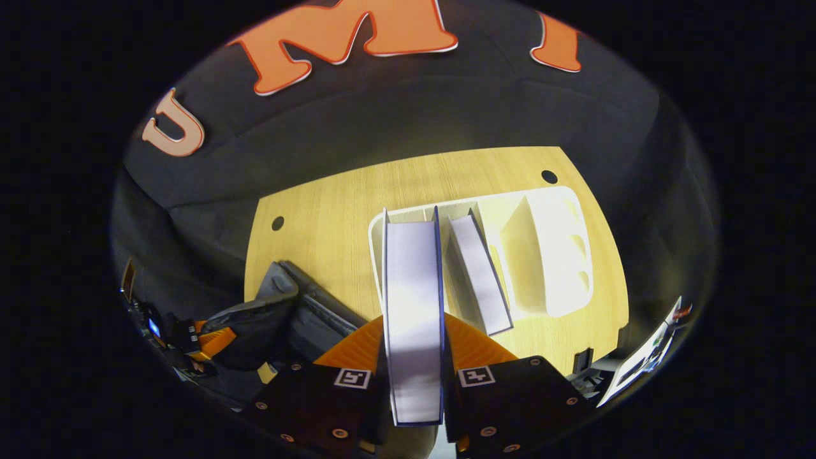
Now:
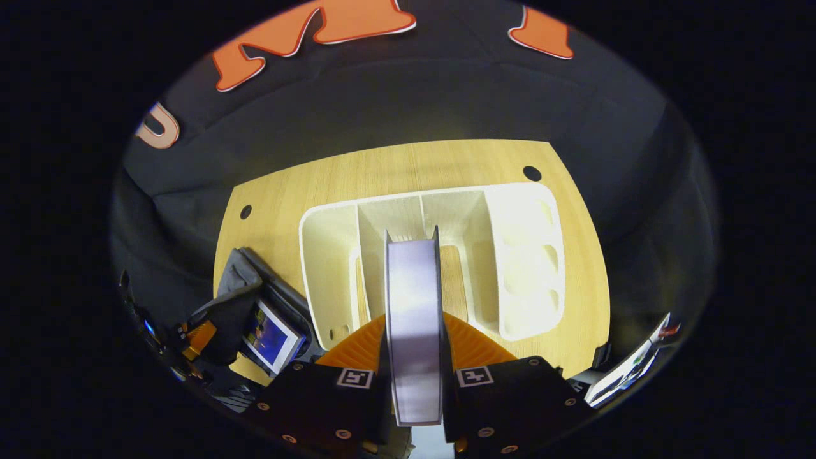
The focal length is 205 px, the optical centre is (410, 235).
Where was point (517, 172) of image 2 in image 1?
[536, 176]
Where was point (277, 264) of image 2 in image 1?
[318, 275]
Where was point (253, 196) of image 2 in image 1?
[284, 207]
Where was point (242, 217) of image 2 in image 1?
[274, 228]
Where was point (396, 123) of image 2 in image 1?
[428, 135]
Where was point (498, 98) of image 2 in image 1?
[517, 111]
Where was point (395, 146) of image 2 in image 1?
[425, 157]
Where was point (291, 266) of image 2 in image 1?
[333, 275]
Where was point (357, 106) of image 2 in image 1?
[395, 120]
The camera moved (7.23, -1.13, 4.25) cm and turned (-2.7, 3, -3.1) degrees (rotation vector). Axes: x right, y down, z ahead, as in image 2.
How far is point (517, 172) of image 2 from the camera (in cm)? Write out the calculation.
In image 1: (536, 176)
Lens distortion: too large to triangulate
Estimated depth ~ 44.8 cm
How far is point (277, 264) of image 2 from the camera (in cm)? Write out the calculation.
In image 1: (318, 275)
Lens distortion: too large to triangulate
Estimated depth ~ 43.4 cm
